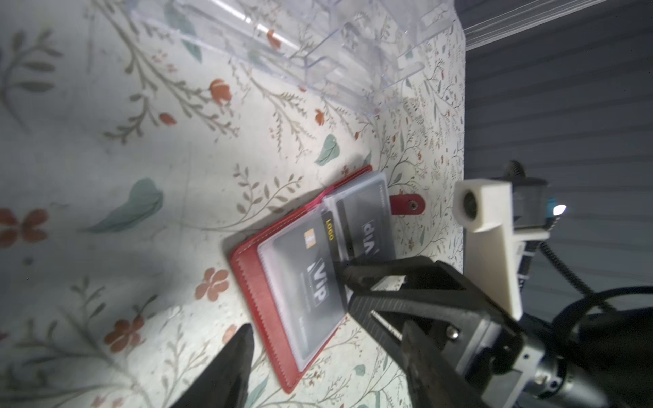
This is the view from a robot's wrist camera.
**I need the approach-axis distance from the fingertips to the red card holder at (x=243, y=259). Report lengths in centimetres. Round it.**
4 centimetres.

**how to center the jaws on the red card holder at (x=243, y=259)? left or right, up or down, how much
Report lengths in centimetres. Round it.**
Left by 4 centimetres, up by 1 centimetre.

